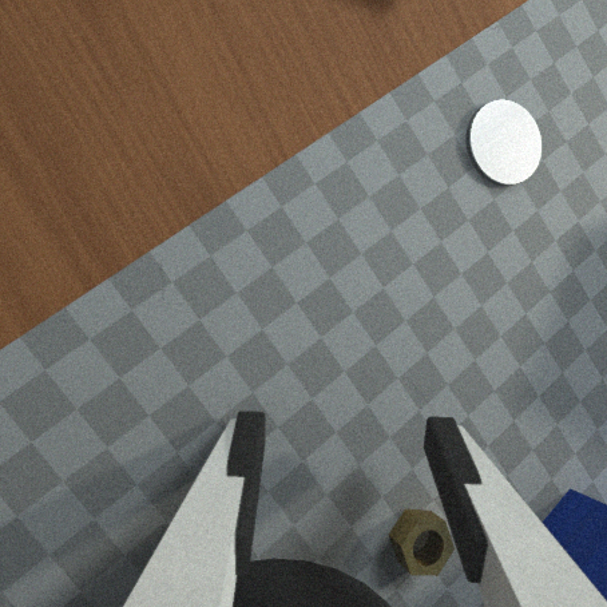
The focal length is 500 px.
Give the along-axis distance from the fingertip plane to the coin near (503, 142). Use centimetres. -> 4.7 centimetres.
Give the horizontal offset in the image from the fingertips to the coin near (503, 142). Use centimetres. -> 4.4 centimetres right.
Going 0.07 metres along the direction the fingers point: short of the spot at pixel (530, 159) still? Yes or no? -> No.
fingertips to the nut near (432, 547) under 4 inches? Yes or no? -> Yes.
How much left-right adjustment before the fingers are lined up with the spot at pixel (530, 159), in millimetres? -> 53 millimetres right.
